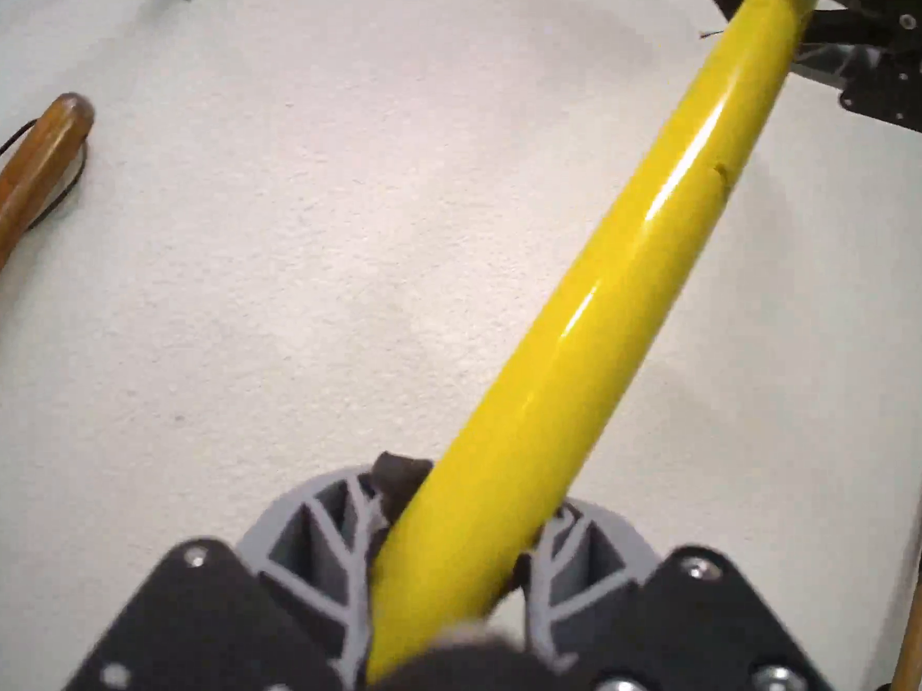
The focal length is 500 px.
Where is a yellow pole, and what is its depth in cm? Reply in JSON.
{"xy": [501, 478], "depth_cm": 9.8}
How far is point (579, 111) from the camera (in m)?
0.468
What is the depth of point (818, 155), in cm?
61.1
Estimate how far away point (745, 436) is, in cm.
45.2
